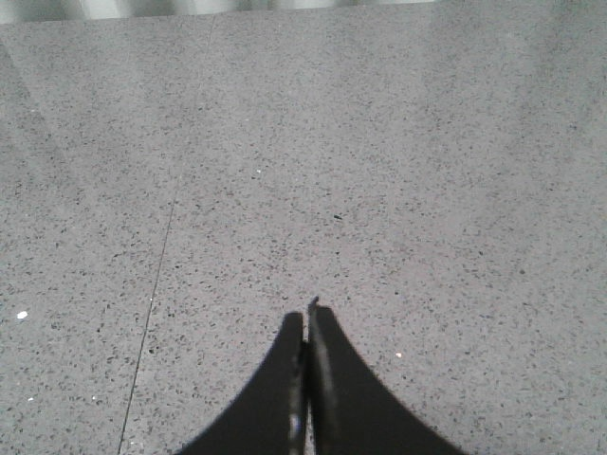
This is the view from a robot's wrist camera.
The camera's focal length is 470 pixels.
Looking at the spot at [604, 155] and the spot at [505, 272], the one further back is the spot at [604, 155].
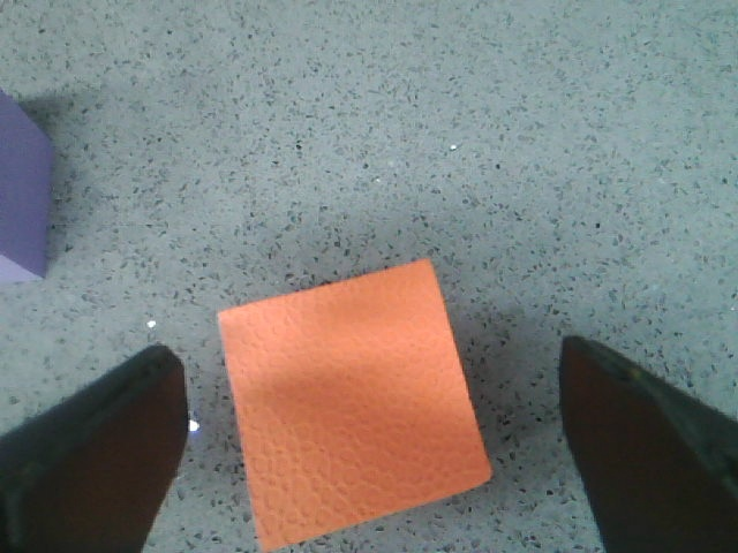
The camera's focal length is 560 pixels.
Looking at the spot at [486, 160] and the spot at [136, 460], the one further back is the spot at [486, 160].
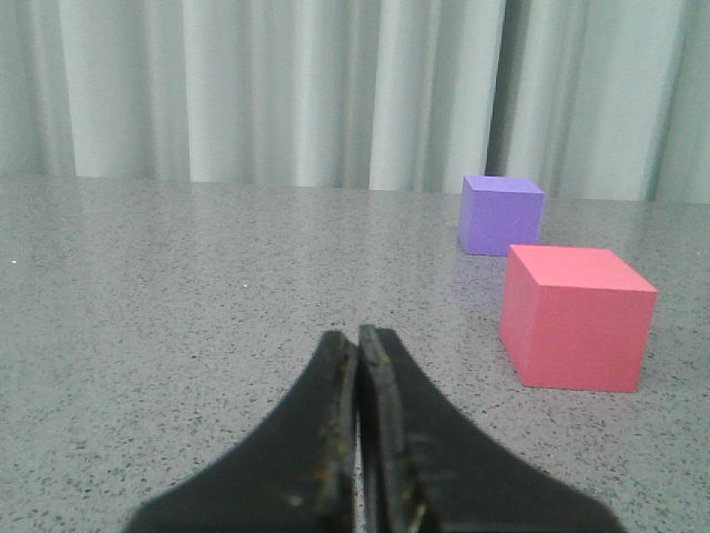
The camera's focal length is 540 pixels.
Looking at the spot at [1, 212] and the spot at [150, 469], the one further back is the spot at [1, 212].
